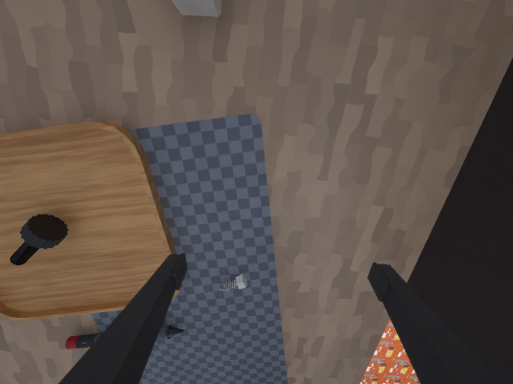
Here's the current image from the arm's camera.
How much does the wrist need to advance for the fingertips to be even with the bolt at (39, 237)? Answer in a sentence.
=> The forward offset of the bolt at (39, 237) from the gripper's fingertips along the gripper's axis is 2.1 inches.
How much does the wrist need to advance for the fingertips to be even with the point at (334, 16)? Answer in a sentence.
=> The forward offset of the point at (334, 16) from the gripper's fingertips along the gripper's axis is 4.8 inches.
How much does the wrist need to advance for the fingertips to be even with the bolt at (235, 282)? Answer in a sentence.
=> The forward offset of the bolt at (235, 282) from the gripper's fingertips along the gripper's axis is 3.1 inches.
How much does the wrist need to advance for the fingertips to be even with the tray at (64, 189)? Answer in a sentence.
=> The forward offset of the tray from the gripper's fingertips along the gripper's axis is 3.4 inches.
How much does the wrist need to advance for the fingertips to be even with the point at (151, 83)? Answer in a sentence.
=> The forward offset of the point at (151, 83) from the gripper's fingertips along the gripper's axis is 4.2 inches.
Should the TCP slide left or right to align with the bolt at (235, 282)? Answer in a sentence.
=> From the hand's current position, the bolt at (235, 282) is to the left.
Which side of the fingers is the tray on, and how far over? Answer in a sentence.
=> The lateral shift required before the jaws line up with the tray is 7.1 inches left.
left or right for the point at (151, 83)
Answer in a sentence.
=> Relative to my fingers, the point at (151, 83) is on my left.
